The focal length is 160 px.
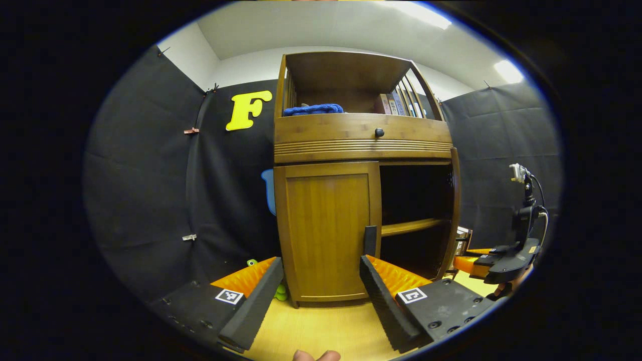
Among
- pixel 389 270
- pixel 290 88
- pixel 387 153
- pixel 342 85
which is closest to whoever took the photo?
pixel 389 270

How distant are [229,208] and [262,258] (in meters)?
0.396

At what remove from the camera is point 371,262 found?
127 millimetres

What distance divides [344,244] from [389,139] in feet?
1.154

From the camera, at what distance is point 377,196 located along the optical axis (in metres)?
0.401

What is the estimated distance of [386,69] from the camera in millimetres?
546

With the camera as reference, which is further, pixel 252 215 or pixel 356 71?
pixel 252 215

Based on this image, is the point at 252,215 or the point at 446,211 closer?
the point at 446,211

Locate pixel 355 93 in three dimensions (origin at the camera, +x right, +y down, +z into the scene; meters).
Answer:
(0.212, -0.611, 0.808)

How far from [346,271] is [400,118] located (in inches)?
21.46

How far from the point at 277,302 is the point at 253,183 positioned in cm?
68.8

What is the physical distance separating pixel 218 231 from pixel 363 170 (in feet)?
2.930

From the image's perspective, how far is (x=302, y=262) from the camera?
0.408 metres

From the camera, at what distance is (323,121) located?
16.23 inches

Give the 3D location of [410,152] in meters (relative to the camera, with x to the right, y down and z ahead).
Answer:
(0.255, -0.099, 0.393)

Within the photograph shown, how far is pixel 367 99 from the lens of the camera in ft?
2.627

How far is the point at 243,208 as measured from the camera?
0.812 metres

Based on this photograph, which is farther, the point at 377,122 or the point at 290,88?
the point at 290,88

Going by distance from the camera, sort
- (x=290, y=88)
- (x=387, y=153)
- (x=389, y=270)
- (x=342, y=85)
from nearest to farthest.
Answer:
(x=389, y=270) < (x=387, y=153) < (x=290, y=88) < (x=342, y=85)

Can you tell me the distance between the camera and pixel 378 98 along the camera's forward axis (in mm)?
676

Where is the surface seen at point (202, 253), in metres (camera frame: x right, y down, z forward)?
(-0.737, 0.504, 0.709)

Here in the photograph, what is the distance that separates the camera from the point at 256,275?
10.1cm

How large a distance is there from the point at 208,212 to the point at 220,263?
1.282ft
